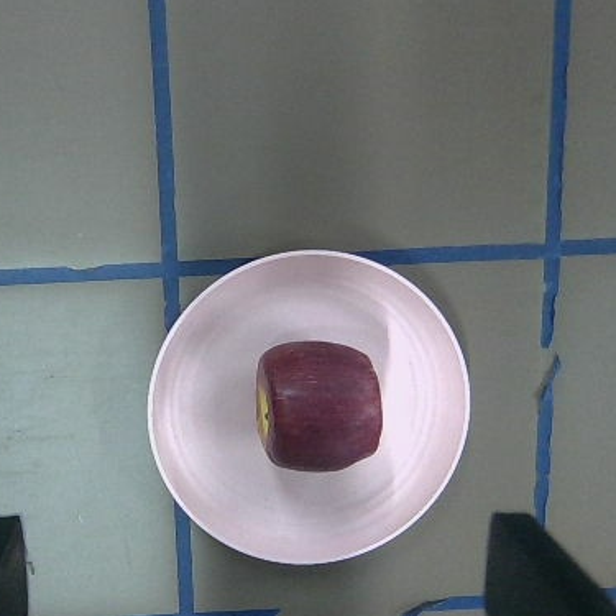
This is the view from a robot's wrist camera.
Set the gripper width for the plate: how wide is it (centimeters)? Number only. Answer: 19.5
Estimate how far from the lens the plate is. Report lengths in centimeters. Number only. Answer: 49.8
